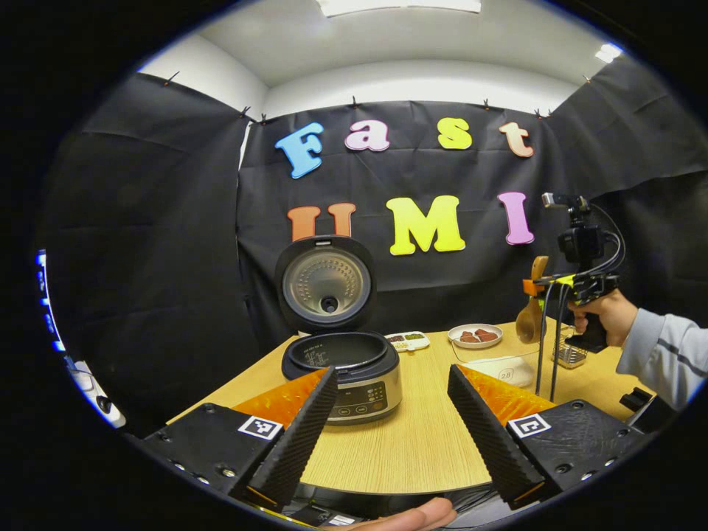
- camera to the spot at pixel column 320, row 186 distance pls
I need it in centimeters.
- 107.0 centimeters
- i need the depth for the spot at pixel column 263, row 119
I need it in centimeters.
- 107.1 centimeters
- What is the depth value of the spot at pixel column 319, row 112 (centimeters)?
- 104.6 centimeters
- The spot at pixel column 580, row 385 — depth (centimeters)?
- 25.9 centimeters
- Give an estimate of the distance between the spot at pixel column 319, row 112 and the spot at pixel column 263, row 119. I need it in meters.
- 0.354 meters
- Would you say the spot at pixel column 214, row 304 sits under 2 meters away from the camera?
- yep
